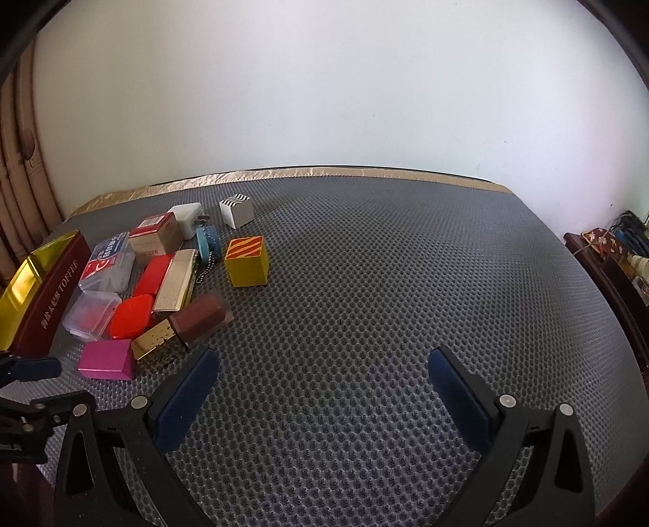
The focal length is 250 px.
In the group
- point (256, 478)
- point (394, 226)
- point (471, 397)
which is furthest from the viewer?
point (394, 226)

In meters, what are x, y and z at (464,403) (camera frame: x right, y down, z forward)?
(0.049, 0.045, 0.069)

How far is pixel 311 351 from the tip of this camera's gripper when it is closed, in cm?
3.6

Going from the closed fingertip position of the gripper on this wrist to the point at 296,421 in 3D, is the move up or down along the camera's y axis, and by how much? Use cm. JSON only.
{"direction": "down", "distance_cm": 4.6}

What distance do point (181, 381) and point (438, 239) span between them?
0.26 m

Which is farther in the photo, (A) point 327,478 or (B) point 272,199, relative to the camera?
(B) point 272,199

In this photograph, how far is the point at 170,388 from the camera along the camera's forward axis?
6.9 cm

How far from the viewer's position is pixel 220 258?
0.740 ft

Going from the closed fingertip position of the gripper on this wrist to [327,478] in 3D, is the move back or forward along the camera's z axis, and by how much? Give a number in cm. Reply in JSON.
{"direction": "back", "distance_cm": 3.2}

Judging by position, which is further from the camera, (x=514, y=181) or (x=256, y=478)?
(x=514, y=181)

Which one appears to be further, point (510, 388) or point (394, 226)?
point (394, 226)

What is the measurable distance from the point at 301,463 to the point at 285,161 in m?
0.48

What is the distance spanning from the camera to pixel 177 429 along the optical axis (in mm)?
63

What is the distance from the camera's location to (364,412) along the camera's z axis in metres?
0.13

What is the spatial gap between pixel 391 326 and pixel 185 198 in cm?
38.7

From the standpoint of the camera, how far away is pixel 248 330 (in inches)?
6.77

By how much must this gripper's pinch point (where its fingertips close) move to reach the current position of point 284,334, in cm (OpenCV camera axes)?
(-2.8, 0.4, 3.8)

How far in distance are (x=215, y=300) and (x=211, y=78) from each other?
0.46 m

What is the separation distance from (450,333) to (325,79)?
439mm

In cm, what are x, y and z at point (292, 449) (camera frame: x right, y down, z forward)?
(-1.7, 9.4, 11.0)

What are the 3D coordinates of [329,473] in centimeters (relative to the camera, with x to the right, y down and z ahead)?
(0.3, 10.2, 10.0)

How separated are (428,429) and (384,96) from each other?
47.6cm

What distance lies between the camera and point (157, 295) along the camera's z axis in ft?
0.57

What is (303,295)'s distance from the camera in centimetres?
19.4

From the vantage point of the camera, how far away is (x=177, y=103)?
1.204ft

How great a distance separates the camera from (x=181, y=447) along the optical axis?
0.10 m

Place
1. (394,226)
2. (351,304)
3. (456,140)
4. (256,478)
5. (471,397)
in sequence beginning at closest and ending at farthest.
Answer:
1. (471,397)
2. (256,478)
3. (351,304)
4. (394,226)
5. (456,140)
